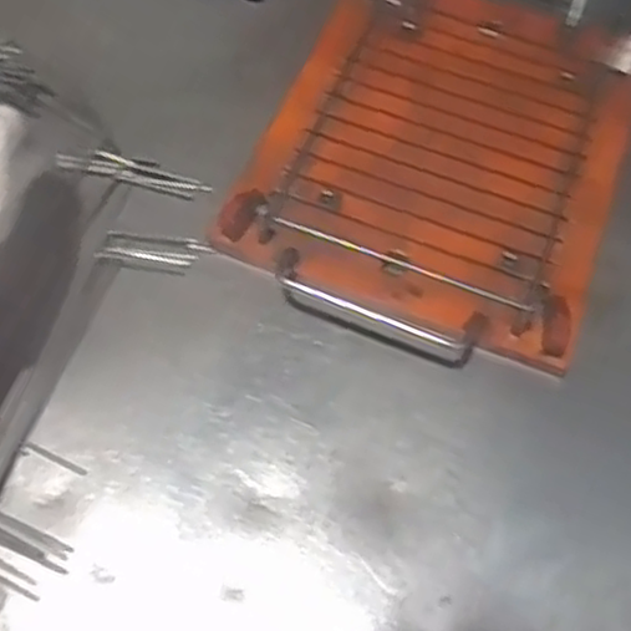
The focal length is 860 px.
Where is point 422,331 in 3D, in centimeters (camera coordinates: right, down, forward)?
(6.9, 1.0, 55.4)

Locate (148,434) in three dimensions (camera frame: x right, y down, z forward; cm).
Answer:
(-9.9, 7.1, 52.1)

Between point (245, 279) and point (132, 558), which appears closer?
point (132, 558)

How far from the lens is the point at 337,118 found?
2.052 ft

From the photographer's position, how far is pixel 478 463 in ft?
1.703

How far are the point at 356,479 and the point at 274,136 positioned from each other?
0.250m

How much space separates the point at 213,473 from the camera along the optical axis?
517mm

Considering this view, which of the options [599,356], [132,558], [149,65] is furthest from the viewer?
[149,65]

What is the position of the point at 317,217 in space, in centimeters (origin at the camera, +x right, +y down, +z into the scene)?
(0.2, -6.6, 58.2)

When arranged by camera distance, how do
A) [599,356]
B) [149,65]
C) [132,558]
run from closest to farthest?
[132,558] → [599,356] → [149,65]

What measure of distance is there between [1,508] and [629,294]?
41.9 centimetres

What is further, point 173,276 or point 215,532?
point 173,276

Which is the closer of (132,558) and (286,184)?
(132,558)

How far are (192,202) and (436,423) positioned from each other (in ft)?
0.741

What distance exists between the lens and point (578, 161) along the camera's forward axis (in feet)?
2.032

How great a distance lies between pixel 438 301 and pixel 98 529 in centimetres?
24.7

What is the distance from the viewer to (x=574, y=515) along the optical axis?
0.508m

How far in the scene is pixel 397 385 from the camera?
542 millimetres

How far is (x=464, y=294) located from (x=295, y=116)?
18.4cm

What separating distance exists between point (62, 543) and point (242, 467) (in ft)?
0.354

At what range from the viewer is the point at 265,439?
528 millimetres

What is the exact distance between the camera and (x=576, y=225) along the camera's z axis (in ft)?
1.927

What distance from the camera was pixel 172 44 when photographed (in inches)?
26.03
